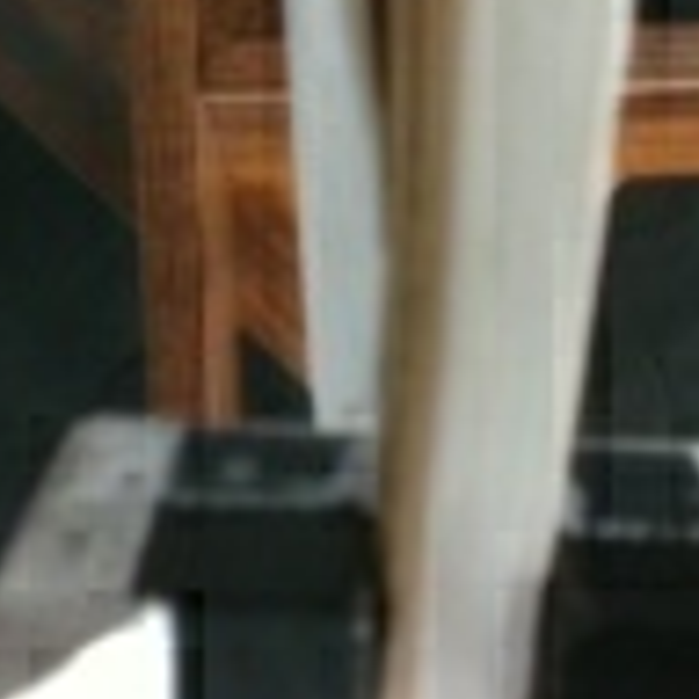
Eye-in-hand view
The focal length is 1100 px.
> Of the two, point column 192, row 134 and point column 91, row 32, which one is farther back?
point column 91, row 32
